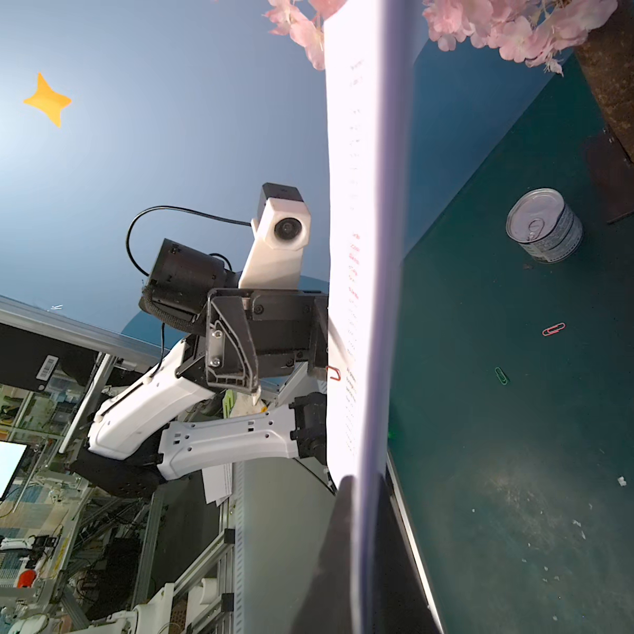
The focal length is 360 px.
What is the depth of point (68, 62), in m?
0.510
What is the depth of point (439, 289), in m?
0.658
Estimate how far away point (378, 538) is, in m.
0.072
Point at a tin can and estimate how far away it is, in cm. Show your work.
Position in the image: (542, 223)
Opposite edges: (519, 200), (574, 250)
Apparent size = sqrt((574 - 519)^2 + (250 - 200)^2) = 74 px
Actual size ≈ 9.6 cm
Distance = focal length * actual size / apparent size = 360 * 9.6 / 74 = 46.7 cm
